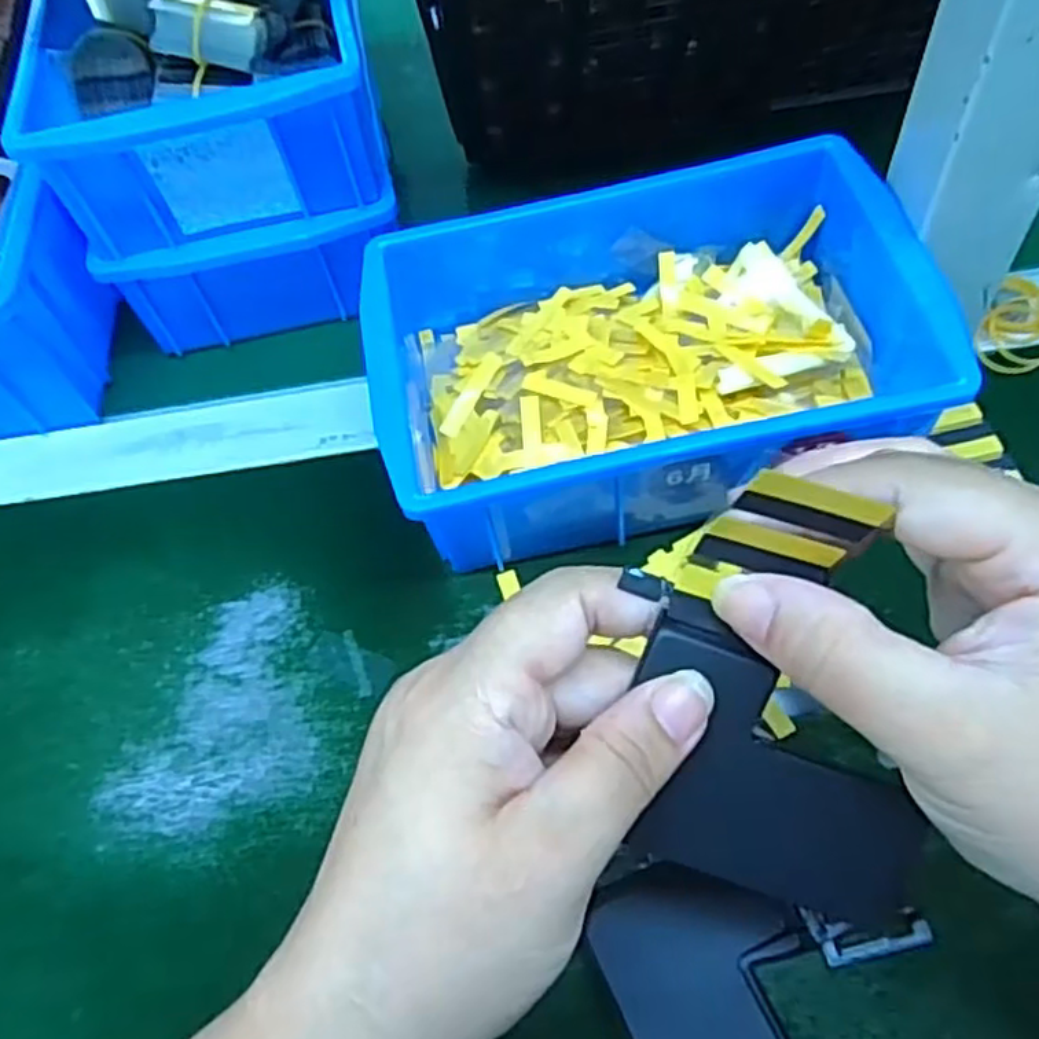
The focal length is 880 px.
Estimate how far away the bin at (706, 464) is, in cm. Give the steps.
Edge pixels: (371, 425), (954, 293)
True span ≈ 23.5 cm
Span in pixels = sqrt((954 - 371)^2 + (425 - 293)^2) = 598 px
Distance = focal length * true span / span in pixels = 880 * 23.5 / 598 = 34.6 cm
